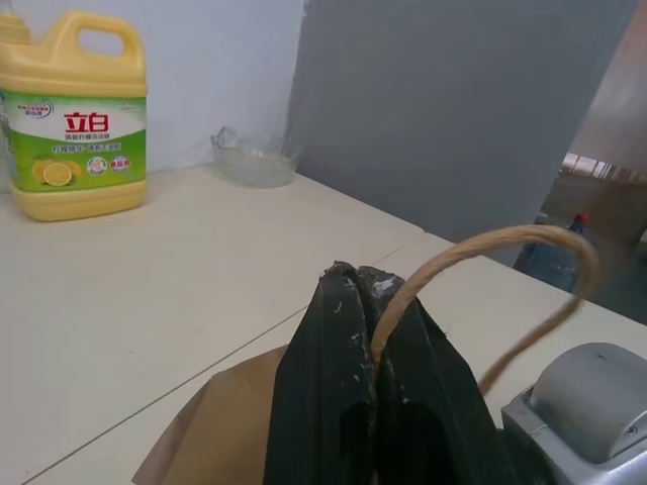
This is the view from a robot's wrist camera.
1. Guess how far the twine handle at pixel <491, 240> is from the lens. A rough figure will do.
3 inches
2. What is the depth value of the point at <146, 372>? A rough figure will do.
12 inches
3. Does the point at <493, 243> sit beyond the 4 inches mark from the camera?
no
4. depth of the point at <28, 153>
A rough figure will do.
16 inches
